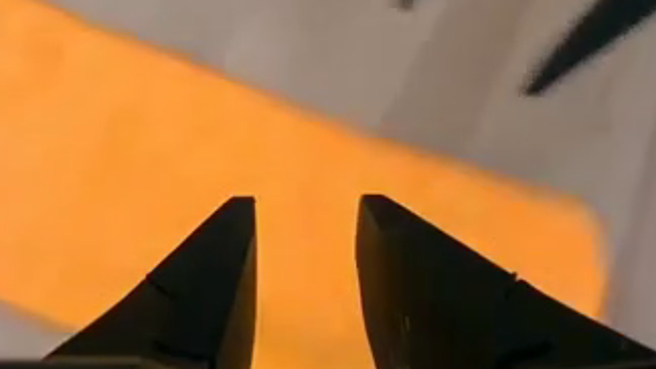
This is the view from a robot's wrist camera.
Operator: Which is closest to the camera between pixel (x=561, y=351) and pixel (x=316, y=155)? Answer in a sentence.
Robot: Out of pixel (x=561, y=351) and pixel (x=316, y=155), closest to the camera is pixel (x=561, y=351).
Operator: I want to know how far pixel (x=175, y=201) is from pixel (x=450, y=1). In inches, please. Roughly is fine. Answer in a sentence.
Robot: Pixel (x=450, y=1) lies at a distance from pixel (x=175, y=201) of about 8 inches.
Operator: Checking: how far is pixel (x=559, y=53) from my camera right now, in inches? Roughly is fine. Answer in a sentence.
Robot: The z-distance from the camera to pixel (x=559, y=53) is 8 inches.
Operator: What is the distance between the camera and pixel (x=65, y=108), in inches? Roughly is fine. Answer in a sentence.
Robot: The distance from the camera to pixel (x=65, y=108) comes out to 13 inches.
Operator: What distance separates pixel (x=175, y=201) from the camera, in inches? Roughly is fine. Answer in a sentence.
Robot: In this image, the depth of pixel (x=175, y=201) is roughly 13 inches.
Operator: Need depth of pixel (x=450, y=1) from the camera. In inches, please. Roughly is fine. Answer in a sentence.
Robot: The range from the camera to pixel (x=450, y=1) is 16 inches.
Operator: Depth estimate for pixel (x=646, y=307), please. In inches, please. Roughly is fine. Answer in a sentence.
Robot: From the lens, pixel (x=646, y=307) is about 15 inches away.
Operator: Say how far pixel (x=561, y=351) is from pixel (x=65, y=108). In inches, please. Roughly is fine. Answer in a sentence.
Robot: Going straight from pixel (x=561, y=351) to pixel (x=65, y=108) covers 12 inches.
